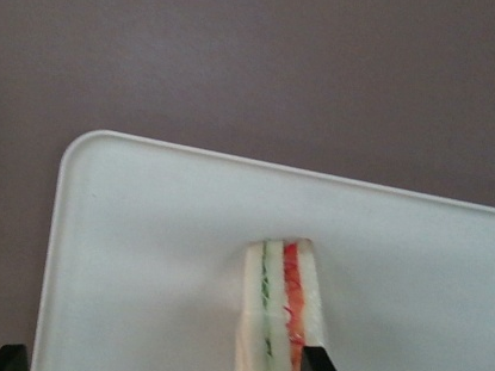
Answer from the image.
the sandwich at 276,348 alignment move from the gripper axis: Right by 58 millimeters / down by 56 millimeters
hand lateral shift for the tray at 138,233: Left by 35 millimeters
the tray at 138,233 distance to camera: 355 millimeters
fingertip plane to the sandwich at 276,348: 113 millimeters
